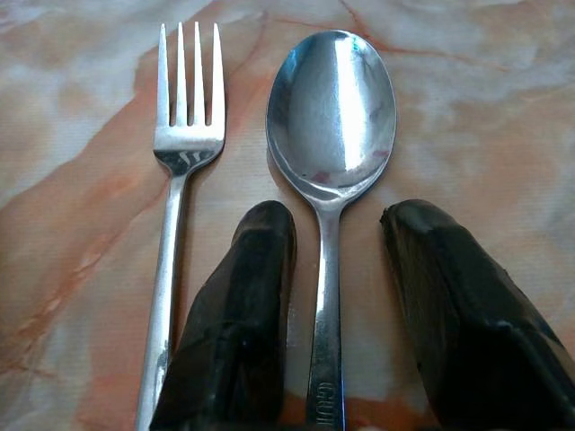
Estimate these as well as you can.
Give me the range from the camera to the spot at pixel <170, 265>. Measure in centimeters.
~9.8 centimeters
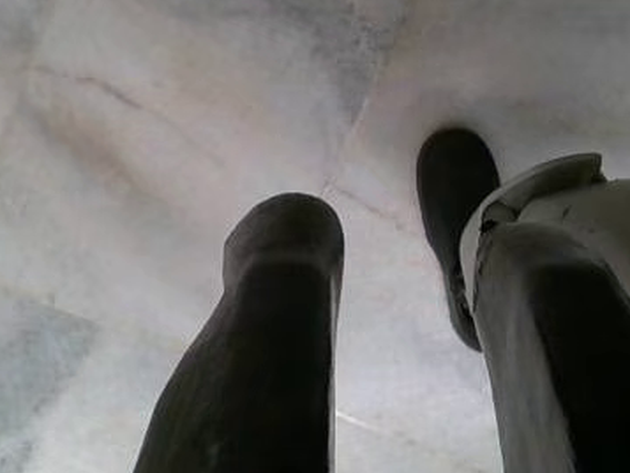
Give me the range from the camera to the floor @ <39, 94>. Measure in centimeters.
~61.4 centimeters
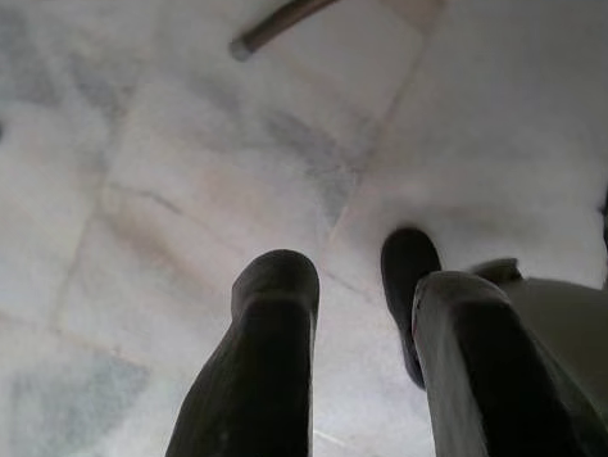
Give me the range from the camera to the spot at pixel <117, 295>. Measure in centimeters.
~64.0 centimeters
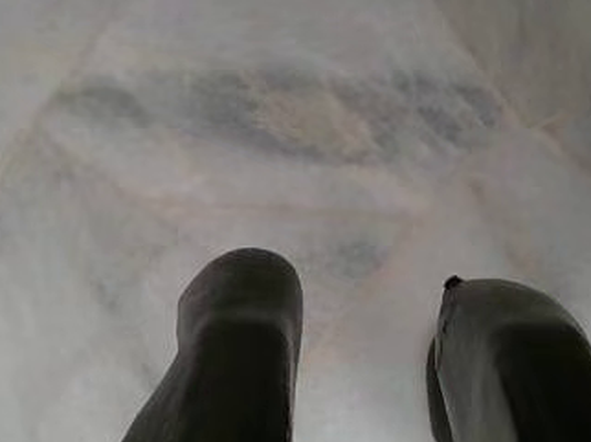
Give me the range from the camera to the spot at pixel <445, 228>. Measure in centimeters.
~61.5 centimeters
